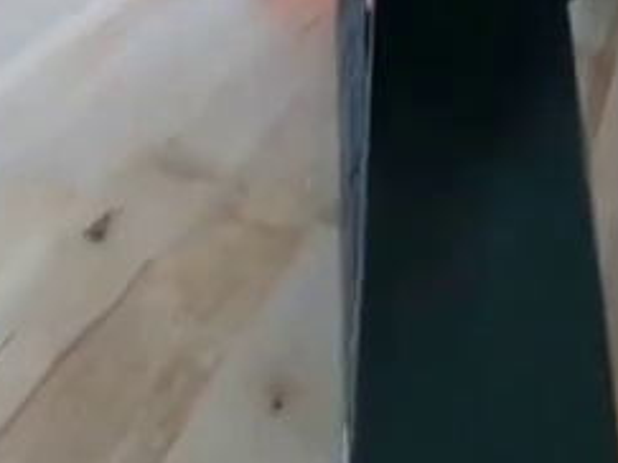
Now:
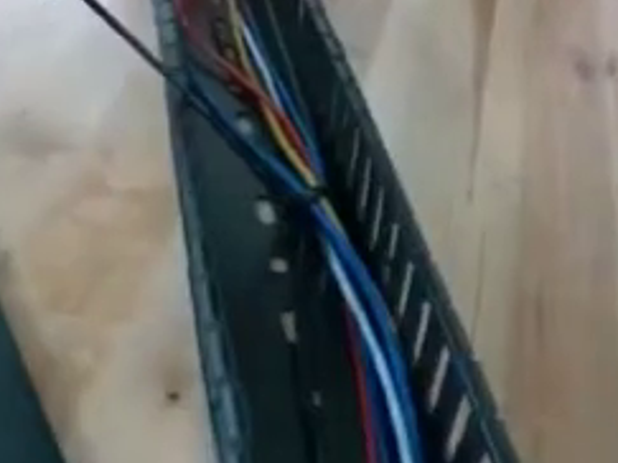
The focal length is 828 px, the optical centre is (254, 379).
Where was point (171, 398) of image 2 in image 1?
[275, 406]
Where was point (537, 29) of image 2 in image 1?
out of view
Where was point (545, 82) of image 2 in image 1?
out of view
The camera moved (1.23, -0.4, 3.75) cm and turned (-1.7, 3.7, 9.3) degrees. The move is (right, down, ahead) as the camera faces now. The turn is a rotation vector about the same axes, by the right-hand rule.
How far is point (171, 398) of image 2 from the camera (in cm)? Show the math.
Same point in image 1: (275, 406)
Lens distortion: small
Without the rotation = (275, 406) rotated by (1.7, -3.7, -9.3) degrees = (224, 382)
Disparity in x = 224 − 171 = 53 px
Pixels from centre = 224 − 254 = -30 px
Depth = (focal length × move right − pixels from centre × move ahead) ÷ disparity = (828 × 1.23 − (-30) × 3.75) ÷ 53 = (1018.44 − (-112.5)) ÷ 53 = 1130.94 ÷ 53 = 21.3 cm
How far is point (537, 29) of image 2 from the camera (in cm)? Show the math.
Same point in image 1: out of view, so can't triangulate
Depth by eye ≈ 33.5 cm
